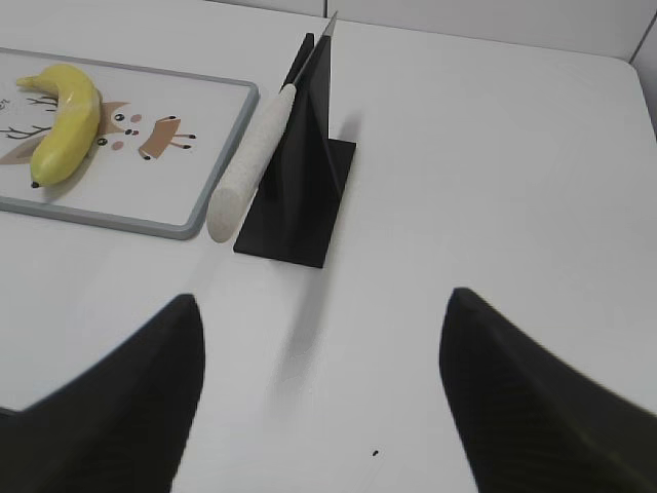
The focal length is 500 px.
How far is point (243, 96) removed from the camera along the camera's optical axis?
1.817ft

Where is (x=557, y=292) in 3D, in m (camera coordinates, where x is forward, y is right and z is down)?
(0.411, 0.184, 0.052)

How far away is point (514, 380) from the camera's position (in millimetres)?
81

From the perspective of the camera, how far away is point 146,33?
24.85 inches

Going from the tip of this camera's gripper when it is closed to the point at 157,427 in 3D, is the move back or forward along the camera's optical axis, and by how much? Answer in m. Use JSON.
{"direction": "back", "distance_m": 0.030}

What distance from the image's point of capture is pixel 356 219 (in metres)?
0.455

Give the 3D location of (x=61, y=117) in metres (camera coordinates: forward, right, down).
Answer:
(0.479, -0.254, -0.104)

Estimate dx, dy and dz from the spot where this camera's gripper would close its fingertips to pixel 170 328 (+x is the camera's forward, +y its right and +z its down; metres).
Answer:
(-0.022, -0.030, -0.006)

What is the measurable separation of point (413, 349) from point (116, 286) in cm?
23.9

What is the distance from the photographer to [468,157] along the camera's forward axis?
1.667 ft

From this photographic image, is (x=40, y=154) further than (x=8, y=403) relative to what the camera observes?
Yes

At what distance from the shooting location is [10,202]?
44.8cm

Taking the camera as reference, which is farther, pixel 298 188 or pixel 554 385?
pixel 298 188

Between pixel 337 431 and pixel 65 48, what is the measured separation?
21.50 inches

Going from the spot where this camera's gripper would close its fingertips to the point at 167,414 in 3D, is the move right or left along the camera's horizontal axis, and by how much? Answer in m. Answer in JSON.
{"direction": "left", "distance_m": 0.029}

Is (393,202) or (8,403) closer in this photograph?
(8,403)

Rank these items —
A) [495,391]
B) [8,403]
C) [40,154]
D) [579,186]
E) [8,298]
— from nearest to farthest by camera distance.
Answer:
[495,391] → [8,403] → [8,298] → [40,154] → [579,186]

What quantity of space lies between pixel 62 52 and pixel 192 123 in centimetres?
21.7

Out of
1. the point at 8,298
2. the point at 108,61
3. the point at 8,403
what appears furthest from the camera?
the point at 108,61

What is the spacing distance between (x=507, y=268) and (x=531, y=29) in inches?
14.16

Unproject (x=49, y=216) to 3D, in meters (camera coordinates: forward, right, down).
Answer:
(0.447, -0.247, -0.010)

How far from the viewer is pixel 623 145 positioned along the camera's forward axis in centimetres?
52.5

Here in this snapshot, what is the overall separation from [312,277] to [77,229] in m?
0.211

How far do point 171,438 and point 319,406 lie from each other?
266 millimetres

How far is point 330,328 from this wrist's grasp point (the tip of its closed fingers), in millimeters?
270

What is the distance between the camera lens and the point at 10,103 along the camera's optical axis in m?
0.537

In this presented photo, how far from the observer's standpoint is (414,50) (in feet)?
2.050
